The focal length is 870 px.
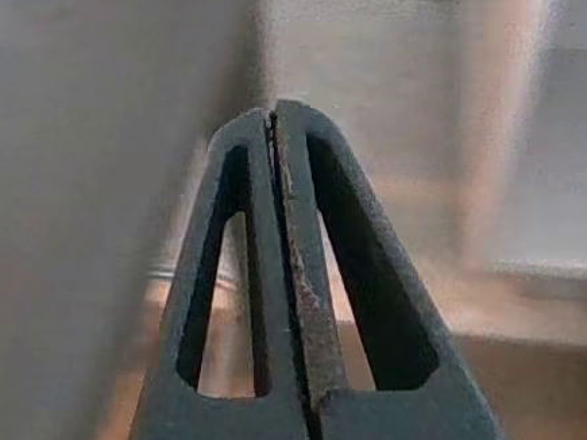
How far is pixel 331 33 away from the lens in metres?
1.312

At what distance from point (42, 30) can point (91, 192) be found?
104 mm

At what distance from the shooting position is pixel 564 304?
990 mm

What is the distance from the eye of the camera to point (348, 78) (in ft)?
4.100

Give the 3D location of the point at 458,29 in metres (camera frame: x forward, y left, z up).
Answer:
(1.311, -0.245, 0.288)

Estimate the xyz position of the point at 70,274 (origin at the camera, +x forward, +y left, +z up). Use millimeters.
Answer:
(335, 87, -21)

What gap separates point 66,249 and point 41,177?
0.127 ft

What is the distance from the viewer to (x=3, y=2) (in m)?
0.421

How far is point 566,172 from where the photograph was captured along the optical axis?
96.3 cm

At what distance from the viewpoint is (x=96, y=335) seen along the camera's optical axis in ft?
1.075

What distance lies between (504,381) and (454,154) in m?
0.332

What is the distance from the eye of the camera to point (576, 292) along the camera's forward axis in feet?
3.277

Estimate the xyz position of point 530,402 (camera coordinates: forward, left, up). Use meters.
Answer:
(0.921, -0.239, -0.184)

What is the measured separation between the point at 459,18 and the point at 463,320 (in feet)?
1.786

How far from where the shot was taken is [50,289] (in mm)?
331

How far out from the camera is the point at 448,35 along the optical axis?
1.303 metres

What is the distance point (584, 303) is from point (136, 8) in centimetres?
72.2

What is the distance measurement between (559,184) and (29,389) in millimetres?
753
